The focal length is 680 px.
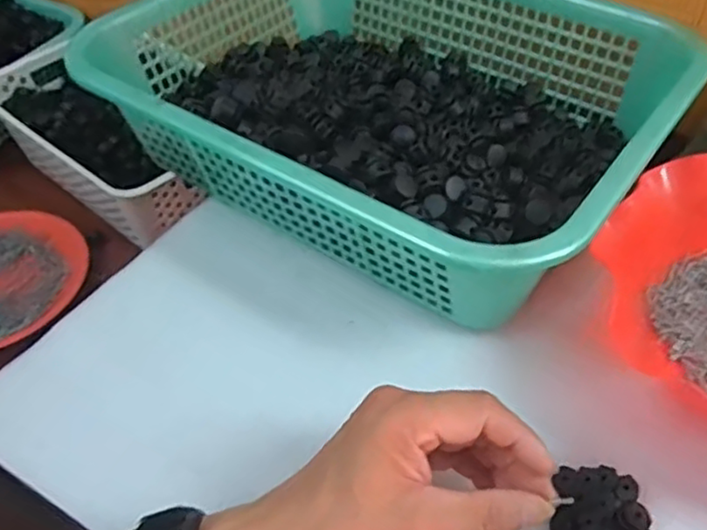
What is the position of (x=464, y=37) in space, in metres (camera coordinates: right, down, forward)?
(0.098, -0.198, 0.585)

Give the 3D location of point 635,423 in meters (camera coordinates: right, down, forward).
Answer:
(0.157, 0.088, 0.360)

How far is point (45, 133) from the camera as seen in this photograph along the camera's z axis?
78.9cm

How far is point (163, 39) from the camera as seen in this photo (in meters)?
0.55

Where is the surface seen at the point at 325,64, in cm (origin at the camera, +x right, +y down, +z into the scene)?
(-2.1, -16.5, 56.6)

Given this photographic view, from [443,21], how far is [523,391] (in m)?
0.35

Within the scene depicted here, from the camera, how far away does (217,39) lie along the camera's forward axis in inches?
23.10

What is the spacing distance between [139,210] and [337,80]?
29.4 centimetres

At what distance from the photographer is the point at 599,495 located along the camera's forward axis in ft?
1.10

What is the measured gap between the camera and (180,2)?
553 millimetres

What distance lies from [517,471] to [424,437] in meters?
0.06

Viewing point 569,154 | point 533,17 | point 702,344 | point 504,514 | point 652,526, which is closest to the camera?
point 504,514

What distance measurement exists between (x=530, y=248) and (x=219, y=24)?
0.38m

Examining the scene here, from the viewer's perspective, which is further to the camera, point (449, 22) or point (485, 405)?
point (449, 22)

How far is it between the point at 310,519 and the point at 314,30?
502mm

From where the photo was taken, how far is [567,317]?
39.4 cm

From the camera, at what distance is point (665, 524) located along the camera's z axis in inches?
12.84

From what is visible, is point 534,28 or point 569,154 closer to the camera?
point 569,154

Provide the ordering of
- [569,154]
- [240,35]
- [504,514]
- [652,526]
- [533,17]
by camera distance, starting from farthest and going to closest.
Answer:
[240,35]
[533,17]
[569,154]
[652,526]
[504,514]

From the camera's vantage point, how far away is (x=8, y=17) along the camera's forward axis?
1.00 meters

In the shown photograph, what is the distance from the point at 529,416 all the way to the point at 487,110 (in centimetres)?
25.5

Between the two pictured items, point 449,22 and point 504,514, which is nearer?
point 504,514

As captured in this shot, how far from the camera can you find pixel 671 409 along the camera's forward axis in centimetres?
35.6
